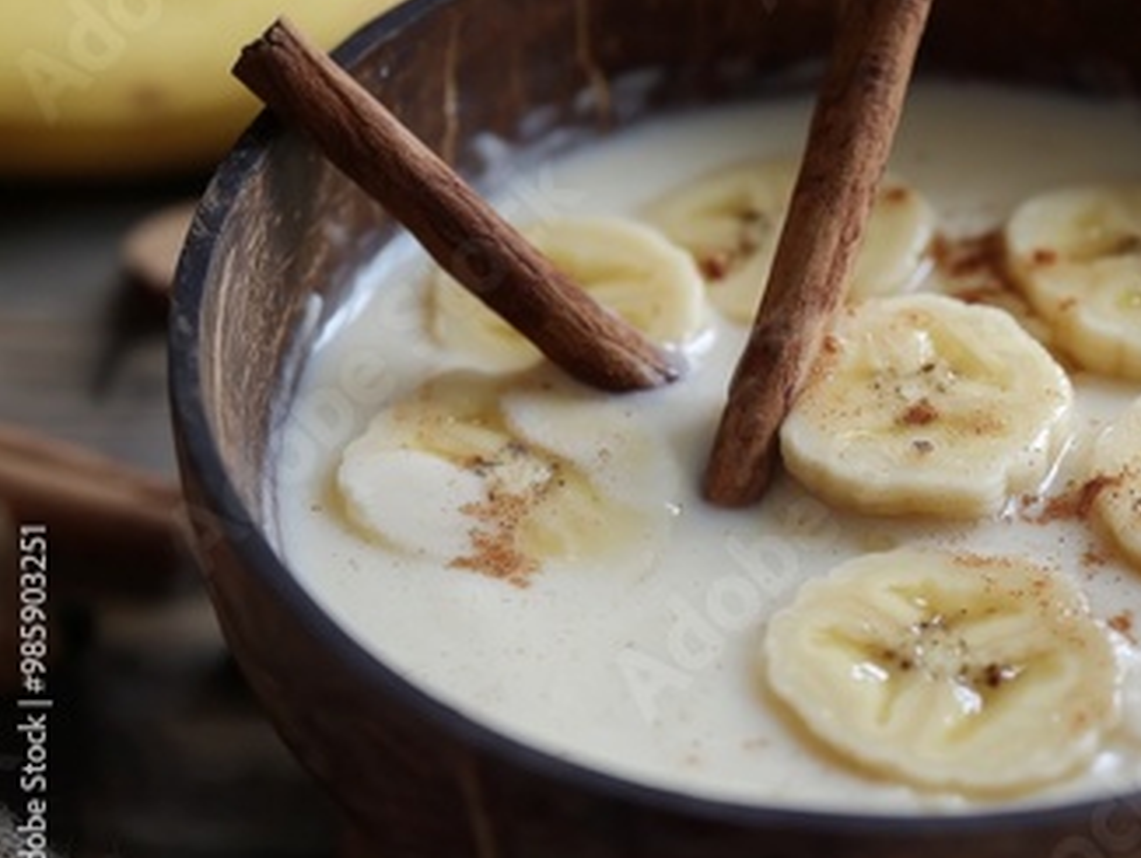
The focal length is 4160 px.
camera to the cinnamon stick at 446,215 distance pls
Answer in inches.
17.2 in.
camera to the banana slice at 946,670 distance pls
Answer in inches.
16.2 in.
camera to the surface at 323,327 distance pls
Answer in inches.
18.3 in.
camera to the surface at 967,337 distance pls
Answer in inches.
17.7 in.
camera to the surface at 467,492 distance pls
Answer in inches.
17.3 in.
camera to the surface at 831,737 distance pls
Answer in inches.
15.9 in.
